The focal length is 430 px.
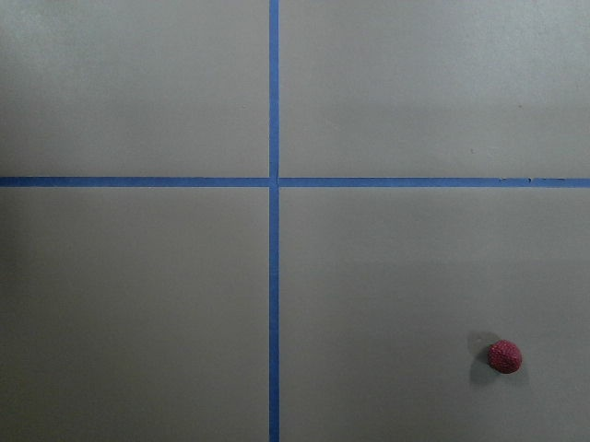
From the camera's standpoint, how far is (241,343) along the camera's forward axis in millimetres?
424

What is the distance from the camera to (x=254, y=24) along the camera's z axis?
44.7 centimetres

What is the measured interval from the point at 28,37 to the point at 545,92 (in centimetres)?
54.3

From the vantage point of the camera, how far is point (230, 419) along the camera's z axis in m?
0.42

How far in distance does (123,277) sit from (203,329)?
9.4 centimetres

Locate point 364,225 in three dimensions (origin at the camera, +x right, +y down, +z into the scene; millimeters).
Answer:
(70, 2, 436)

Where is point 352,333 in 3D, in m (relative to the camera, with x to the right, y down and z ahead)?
(0.057, 0.110, 0.428)

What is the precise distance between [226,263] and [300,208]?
0.307 feet

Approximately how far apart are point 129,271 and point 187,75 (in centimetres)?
20.7

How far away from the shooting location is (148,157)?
43.5 centimetres

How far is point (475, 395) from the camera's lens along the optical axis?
1.401 feet

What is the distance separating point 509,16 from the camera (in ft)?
1.50

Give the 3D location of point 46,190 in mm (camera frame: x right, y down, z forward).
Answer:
(-250, -34, 430)

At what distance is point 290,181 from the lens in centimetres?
43.7

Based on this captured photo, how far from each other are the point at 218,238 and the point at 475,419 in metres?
0.31

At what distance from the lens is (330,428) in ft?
1.38

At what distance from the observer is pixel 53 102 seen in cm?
43.6

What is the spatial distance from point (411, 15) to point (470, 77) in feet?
0.30
